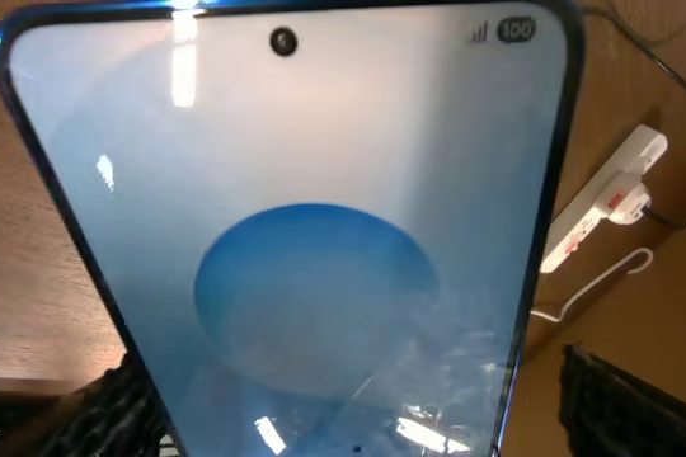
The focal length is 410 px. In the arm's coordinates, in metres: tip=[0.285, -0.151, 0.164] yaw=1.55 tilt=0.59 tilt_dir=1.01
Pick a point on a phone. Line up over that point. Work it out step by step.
Phone: at (296, 151)
Going straight down, the gripper lands at: (365, 374)
Error right in the picture ≈ -0.007 m
Error up in the picture ≈ 0.057 m
Picture right, in the arm's axes = (cos(yaw), sin(yaw)) = (cos(1.55), sin(1.55)) = (0.021, 1.000)
Picture up, in the arm's axes = (-sin(yaw), cos(yaw)) = (-1.000, 0.021)
Move = error right · picture right + error up · picture up = -0.007 · (0.021, 1.000) + 0.057 · (-1.000, 0.021) = (-0.057, -0.006) m
Target = tip + move = (0.285, -0.151) + (-0.057, -0.006) = (0.228, -0.157) m
Length of the move = √((-0.057)² + (-0.006)²) = 0.057 m
Lined up before moving (within 0.02 m)? 0.057 ≥ 0.02, so no
